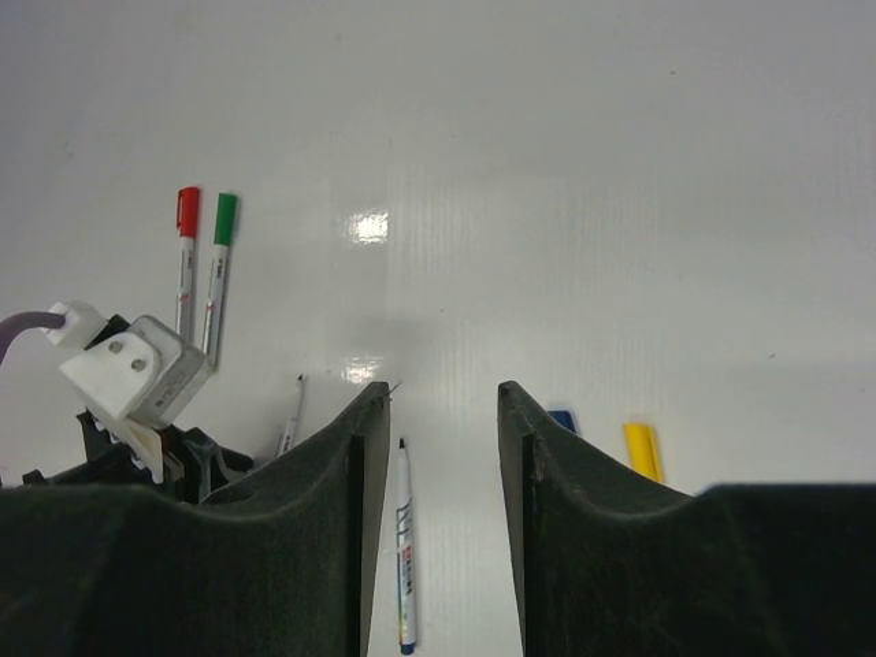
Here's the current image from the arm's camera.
Sweeping your eyes across this photo in one direction, from which side, right or left, should you start so that the red-capped pen at pixel (189, 195) is seen before the yellow cap at pixel (639, 434)?
Left.
Which direction in the picture, left or right, would the red-capped pen at pixel (189, 195) travel if it were pushed directly toward the gripper?
Right.
Would the red-capped pen at pixel (189, 195) need a longer hook than the yellow cap at pixel (639, 434) to pull it in to the camera?
Yes.
If the yellow cap at pixel (639, 434) is handed over to where the green cap at pixel (226, 208) sits, which way does it travel in the image, left or right?
Left.
Would the green cap at pixel (226, 208) have to move rightward in the picture to reach its centre?
Yes.
Viewed upside down, would the yellow cap at pixel (639, 434) look higher in the photo than the green cap at pixel (226, 208)?
Yes.
